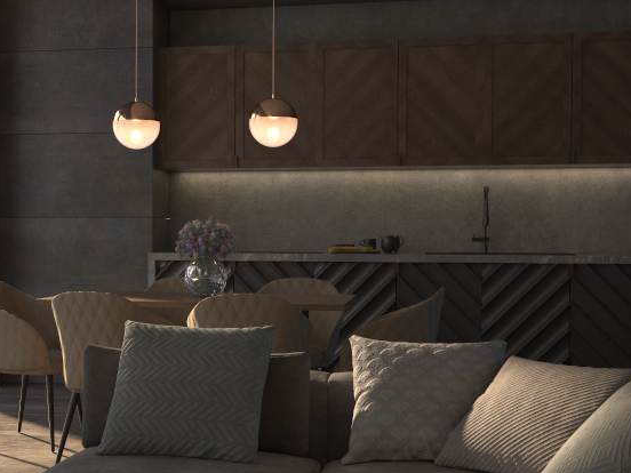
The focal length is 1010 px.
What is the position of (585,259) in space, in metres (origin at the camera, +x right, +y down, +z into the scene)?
(1.71, 0.15, 6.63)

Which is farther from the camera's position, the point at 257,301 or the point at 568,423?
the point at 257,301

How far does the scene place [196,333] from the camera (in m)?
3.32

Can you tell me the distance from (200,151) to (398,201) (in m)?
1.46

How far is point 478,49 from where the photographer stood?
22.8 feet

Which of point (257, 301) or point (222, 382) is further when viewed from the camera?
point (257, 301)

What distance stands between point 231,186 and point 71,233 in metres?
1.23

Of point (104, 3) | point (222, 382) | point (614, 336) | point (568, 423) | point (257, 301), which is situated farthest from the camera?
point (104, 3)

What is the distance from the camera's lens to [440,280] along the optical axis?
6.76 meters

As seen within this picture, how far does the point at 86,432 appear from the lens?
339cm

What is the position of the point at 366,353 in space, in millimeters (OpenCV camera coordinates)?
(166, 388, 3361)

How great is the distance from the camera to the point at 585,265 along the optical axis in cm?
663

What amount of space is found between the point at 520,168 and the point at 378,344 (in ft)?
13.6

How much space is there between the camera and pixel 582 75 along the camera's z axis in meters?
6.88

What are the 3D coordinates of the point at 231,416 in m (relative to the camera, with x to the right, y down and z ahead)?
(-0.26, 0.56, 3.12)

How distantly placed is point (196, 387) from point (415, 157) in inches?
161

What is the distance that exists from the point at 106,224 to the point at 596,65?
11.4ft

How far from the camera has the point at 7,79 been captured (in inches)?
282

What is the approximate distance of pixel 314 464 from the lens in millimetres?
3324

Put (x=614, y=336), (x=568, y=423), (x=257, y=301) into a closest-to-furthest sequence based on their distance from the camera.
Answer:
1. (x=568, y=423)
2. (x=257, y=301)
3. (x=614, y=336)

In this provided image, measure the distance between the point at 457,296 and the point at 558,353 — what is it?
73cm

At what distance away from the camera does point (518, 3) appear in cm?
726

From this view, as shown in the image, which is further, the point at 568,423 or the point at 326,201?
the point at 326,201
